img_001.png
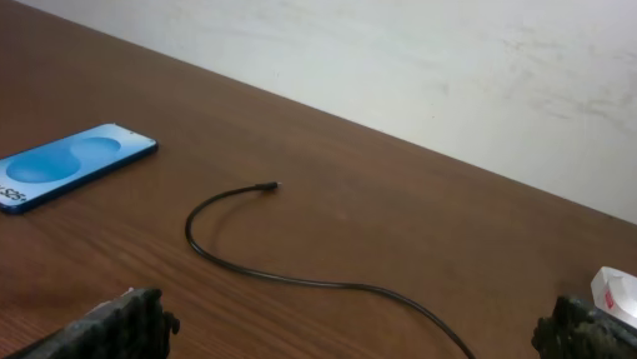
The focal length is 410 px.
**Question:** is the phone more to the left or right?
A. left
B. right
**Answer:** A

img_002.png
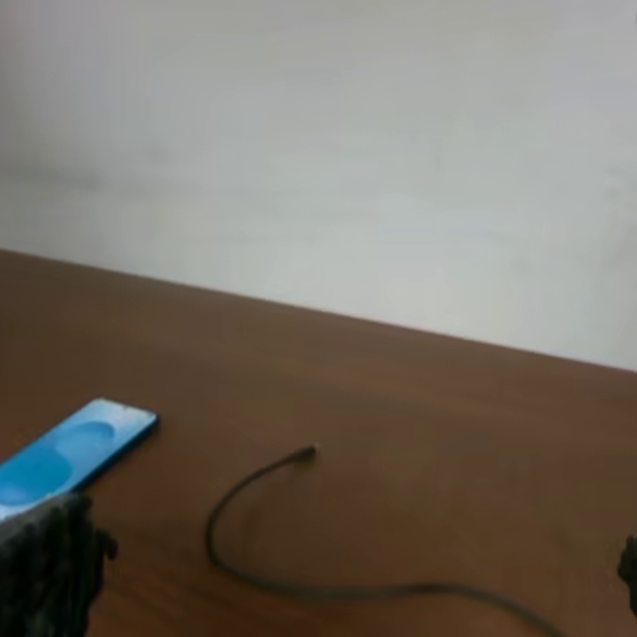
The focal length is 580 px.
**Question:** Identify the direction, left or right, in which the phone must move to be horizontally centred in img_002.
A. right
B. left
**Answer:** A

